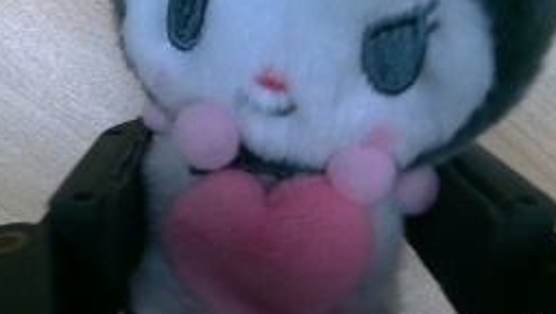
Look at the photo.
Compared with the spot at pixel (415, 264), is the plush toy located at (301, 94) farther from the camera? Nope.
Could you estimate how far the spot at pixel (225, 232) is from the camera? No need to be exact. 6 cm.
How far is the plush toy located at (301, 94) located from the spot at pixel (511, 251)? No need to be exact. 4 cm.
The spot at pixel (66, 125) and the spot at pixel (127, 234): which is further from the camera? The spot at pixel (66, 125).
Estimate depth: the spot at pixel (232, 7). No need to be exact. 6 cm.
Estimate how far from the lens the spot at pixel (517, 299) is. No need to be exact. 7 cm.
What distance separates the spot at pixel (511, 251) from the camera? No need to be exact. 7 cm.
